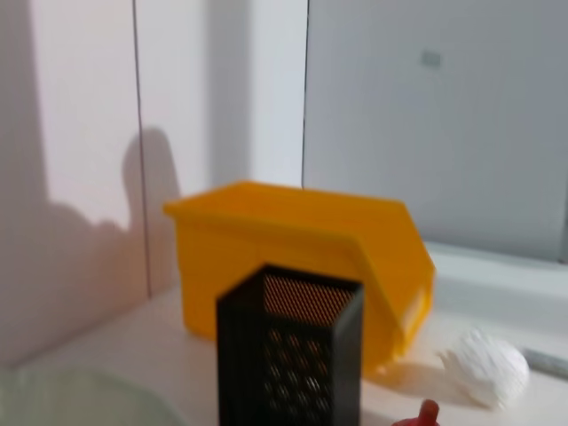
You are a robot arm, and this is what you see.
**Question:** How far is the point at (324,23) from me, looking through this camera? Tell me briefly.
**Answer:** 0.861 m or so.

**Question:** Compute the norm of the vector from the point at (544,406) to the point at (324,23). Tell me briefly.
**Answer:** Estimated: 0.647 m.

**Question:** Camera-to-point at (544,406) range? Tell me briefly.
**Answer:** About 0.413 m.

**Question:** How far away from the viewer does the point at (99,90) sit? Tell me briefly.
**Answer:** Estimated at 0.496 m.

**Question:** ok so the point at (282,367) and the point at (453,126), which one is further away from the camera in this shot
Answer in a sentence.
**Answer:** I'd go with the point at (453,126).

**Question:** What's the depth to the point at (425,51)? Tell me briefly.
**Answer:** Roughly 0.807 m from the viewpoint.

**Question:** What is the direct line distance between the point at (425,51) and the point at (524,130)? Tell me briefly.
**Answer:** About 0.183 m.

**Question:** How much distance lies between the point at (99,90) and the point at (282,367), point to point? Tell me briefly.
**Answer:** roughly 0.324 m

